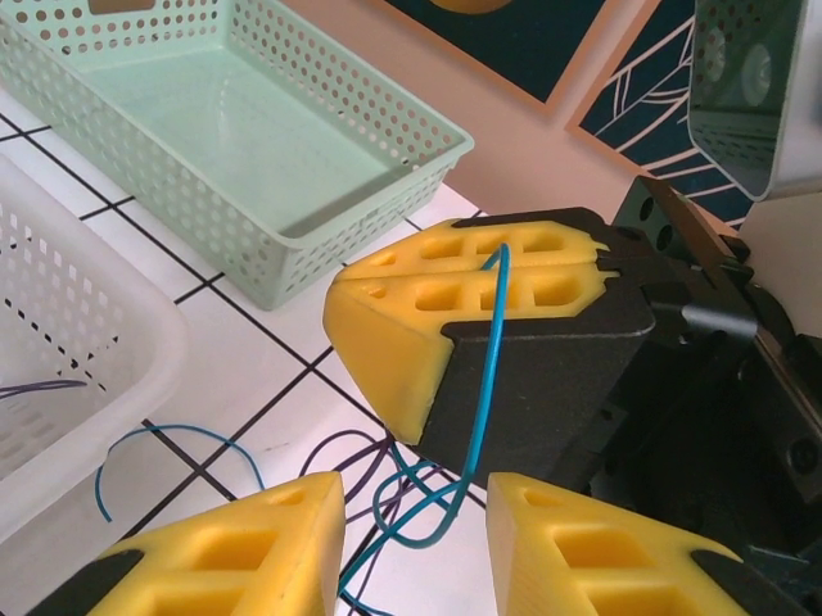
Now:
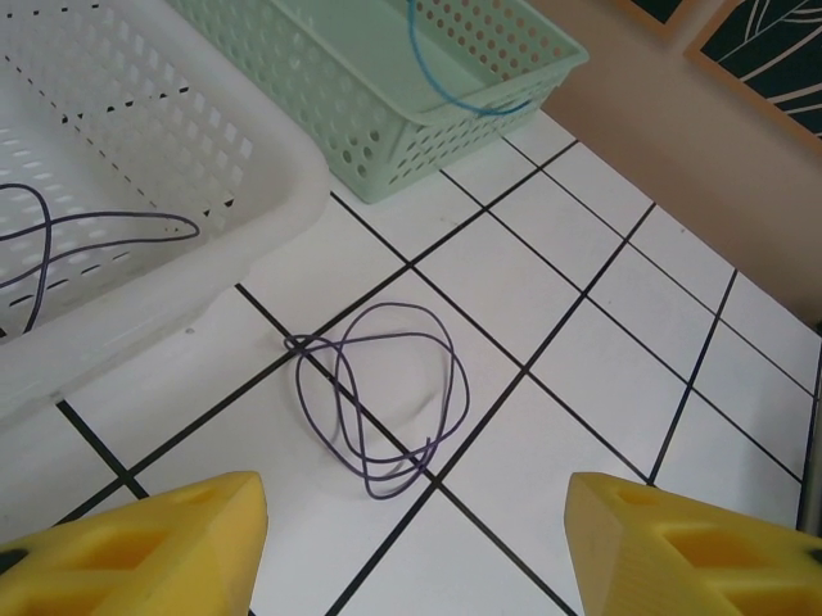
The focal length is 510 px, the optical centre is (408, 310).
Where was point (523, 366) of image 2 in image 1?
hidden
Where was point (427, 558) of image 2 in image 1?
out of view
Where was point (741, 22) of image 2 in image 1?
[608, 102]
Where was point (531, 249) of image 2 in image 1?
hidden
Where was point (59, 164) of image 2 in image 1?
out of view
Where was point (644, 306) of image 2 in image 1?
hidden
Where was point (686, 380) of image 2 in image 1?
hidden
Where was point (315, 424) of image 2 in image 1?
hidden
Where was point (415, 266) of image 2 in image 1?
[316, 368]
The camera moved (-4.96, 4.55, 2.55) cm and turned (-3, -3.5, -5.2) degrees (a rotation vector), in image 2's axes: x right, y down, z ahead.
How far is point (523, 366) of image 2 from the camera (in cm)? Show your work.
Same point in image 1: hidden, so can't triangulate
Estimated depth ≈ 32.2 cm
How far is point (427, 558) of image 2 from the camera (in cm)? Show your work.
Same point in image 1: out of view, so can't triangulate
Estimated depth ≈ 23.5 cm
